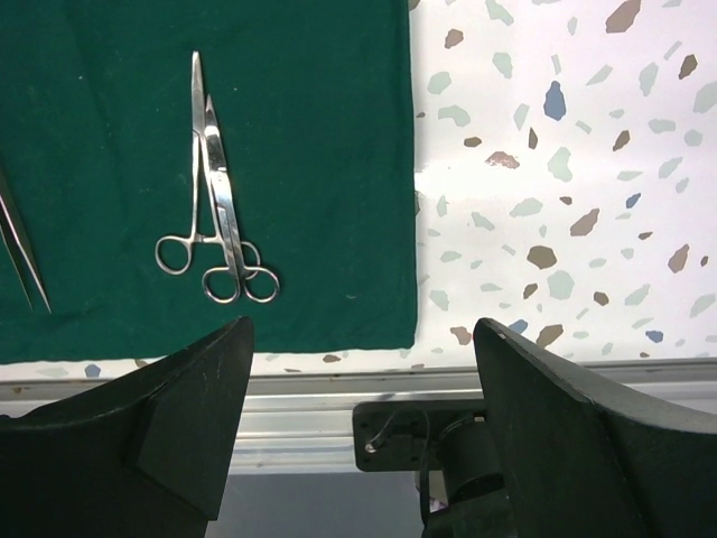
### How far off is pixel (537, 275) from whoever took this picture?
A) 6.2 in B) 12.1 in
B)

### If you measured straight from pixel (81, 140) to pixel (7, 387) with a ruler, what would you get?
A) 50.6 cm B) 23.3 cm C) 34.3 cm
B)

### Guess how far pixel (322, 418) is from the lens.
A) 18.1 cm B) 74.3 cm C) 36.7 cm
C)

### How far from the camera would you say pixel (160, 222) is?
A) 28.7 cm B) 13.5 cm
A)

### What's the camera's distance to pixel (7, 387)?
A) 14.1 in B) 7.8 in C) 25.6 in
A)

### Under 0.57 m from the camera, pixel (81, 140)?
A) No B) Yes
B)

